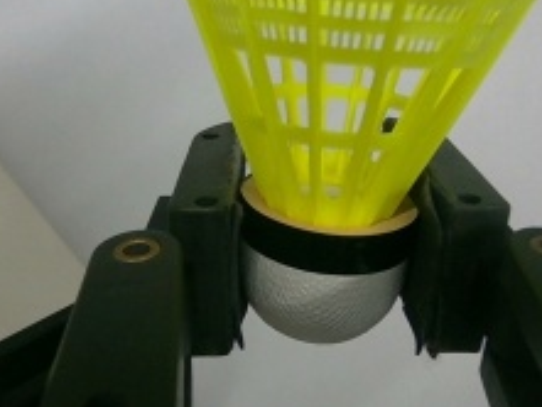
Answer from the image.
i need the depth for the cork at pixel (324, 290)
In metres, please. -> Maybe 0.087 m.
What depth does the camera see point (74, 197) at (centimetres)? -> 23.6 cm or so.
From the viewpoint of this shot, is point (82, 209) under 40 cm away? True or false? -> True.
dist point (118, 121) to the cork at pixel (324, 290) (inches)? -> Somewhere around 7.1 in.
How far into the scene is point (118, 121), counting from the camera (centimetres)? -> It's 24.2 cm away.
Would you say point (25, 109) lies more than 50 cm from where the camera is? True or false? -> False.
